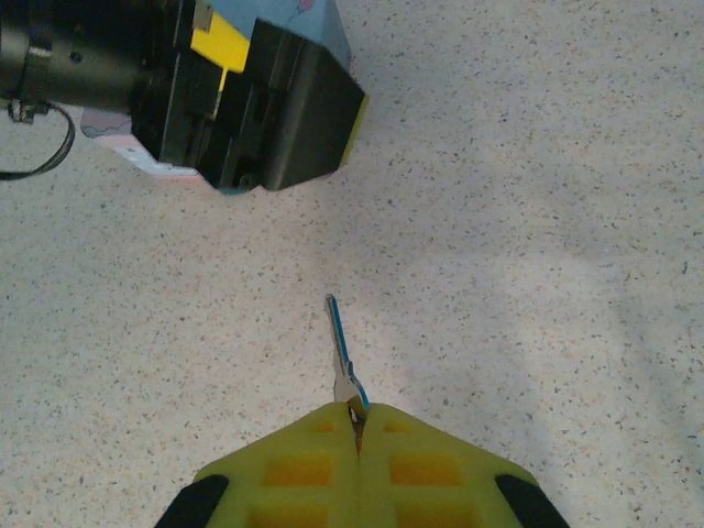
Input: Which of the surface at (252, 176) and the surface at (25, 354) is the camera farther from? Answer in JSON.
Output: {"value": "surface at (25, 354)"}
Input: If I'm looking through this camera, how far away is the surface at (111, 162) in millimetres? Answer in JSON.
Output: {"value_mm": 388}
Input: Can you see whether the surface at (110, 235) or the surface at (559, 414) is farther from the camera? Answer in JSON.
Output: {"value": "surface at (110, 235)"}
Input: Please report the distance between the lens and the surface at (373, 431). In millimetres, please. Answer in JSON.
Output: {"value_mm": 77}
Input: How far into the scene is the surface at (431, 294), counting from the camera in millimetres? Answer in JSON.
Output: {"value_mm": 294}
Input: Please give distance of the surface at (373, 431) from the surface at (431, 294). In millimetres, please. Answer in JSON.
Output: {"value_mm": 222}
